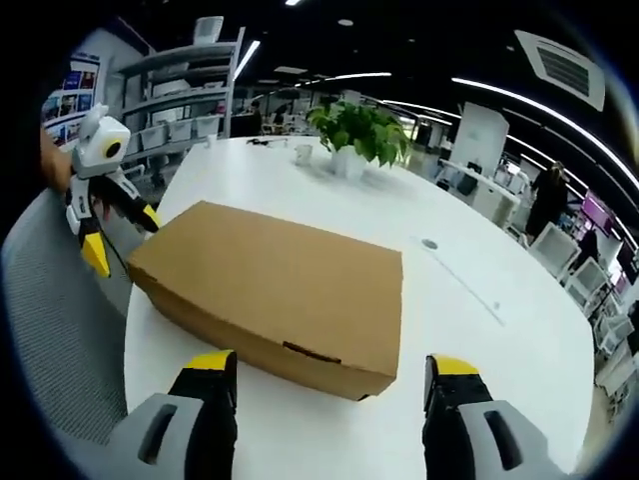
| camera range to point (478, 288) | 36 centimetres |
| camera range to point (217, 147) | 103 centimetres |
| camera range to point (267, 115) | 499 centimetres |
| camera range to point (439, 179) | 381 centimetres |
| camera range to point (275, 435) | 14 centimetres |
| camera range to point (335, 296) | 17 centimetres |
